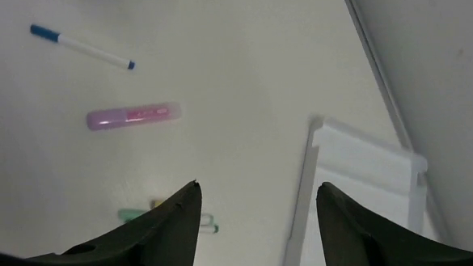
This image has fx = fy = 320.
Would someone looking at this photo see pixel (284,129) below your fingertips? No
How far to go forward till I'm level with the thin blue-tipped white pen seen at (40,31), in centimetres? Approximately 27.9 centimetres
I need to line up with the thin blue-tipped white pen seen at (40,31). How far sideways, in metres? Left: 0.270 metres
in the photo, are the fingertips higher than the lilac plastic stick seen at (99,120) No
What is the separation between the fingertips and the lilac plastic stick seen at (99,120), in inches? Approximately 12.8 inches
